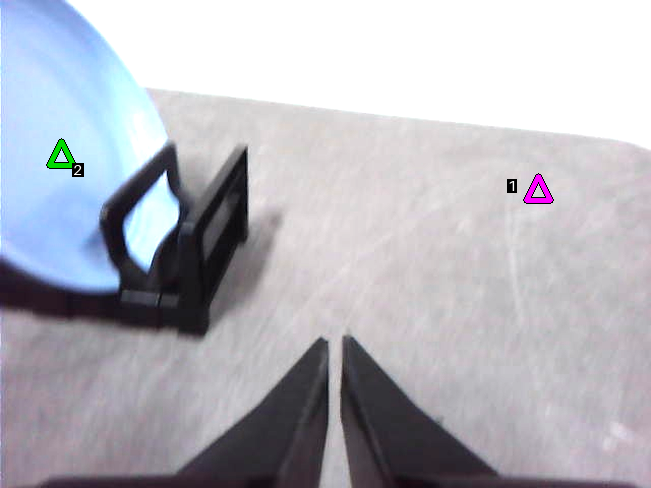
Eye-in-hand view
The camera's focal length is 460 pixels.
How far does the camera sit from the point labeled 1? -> 52.1 cm
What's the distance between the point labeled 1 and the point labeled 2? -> 46.4 cm
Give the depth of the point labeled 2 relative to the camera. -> 30.0 cm
